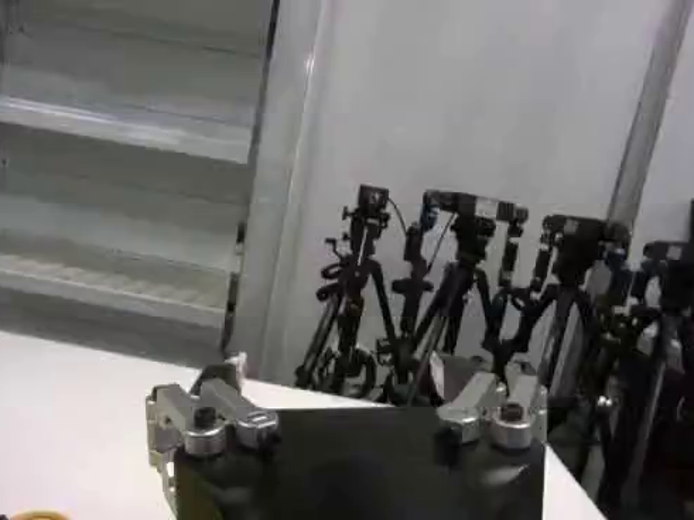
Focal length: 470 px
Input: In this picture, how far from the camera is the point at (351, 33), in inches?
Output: 56.6 inches
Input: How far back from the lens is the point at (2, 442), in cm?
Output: 36.9 centimetres
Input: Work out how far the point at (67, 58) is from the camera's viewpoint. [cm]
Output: 132.7 centimetres
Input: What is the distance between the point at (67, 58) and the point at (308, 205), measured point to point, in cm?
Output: 81.7 centimetres
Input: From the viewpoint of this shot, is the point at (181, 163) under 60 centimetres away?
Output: No
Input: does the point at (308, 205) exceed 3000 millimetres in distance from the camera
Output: No
